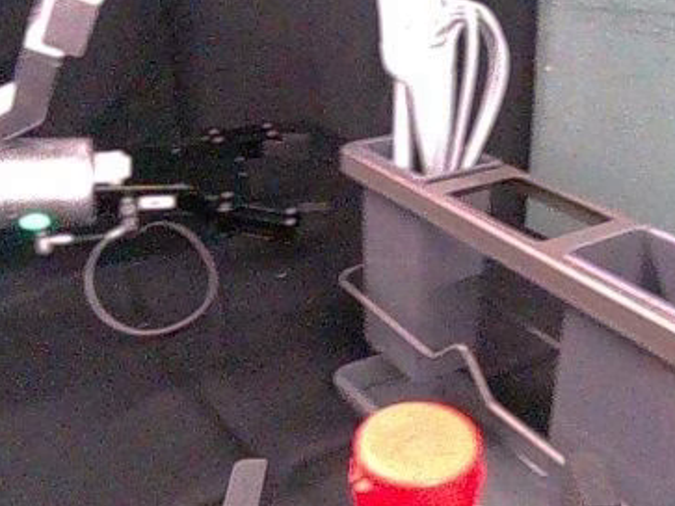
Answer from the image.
| nearest to cam (the point at (289, 324)|the point at (527, 138)) | The point at (289, 324). |
| the point at (162, 26) / the point at (227, 253) distance | 13.9 inches. |
| Euclidean distance the point at (376, 95) to the point at (437, 49) | 25.3 inches. |
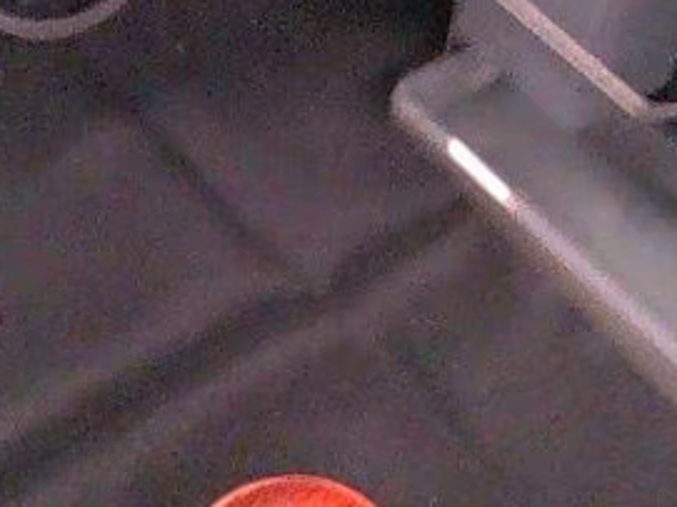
| nearest to cam (the point at (308, 76)|the point at (373, 333)) | The point at (373, 333). |
| the point at (395, 33) / the point at (233, 323) distance | 5.8 inches. |
| Euclidean distance the point at (308, 76) to the point at (318, 385) | 5.3 inches. |
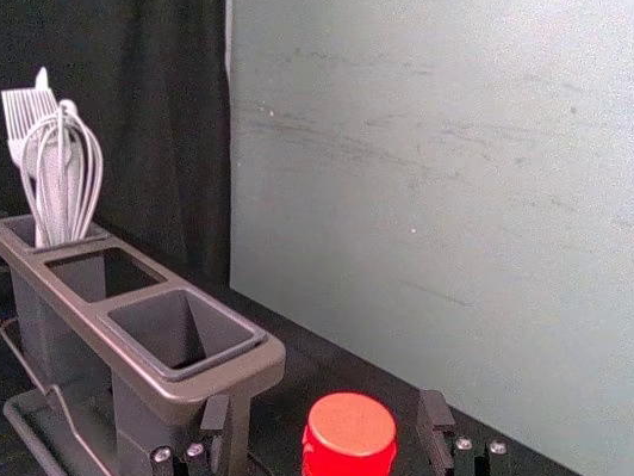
| nearest to cam (the point at (515, 123)|the point at (322, 247)) | The point at (515, 123). |
| the point at (58, 364) / the point at (322, 247) distance | 23.6 inches. |
| Euclidean distance the point at (339, 56) to the point at (515, 123) | 11.7 inches. |
